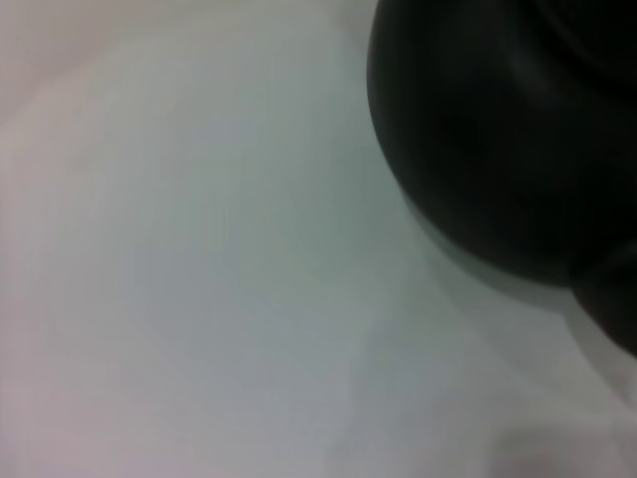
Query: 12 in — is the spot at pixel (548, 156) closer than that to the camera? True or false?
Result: true
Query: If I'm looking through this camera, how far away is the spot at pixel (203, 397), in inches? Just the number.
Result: 8.1
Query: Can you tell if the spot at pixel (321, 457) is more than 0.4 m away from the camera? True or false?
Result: false
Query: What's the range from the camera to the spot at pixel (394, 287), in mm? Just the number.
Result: 221
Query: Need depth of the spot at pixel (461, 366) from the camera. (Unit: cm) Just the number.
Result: 21.4
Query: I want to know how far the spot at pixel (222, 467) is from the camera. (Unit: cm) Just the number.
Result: 20.0
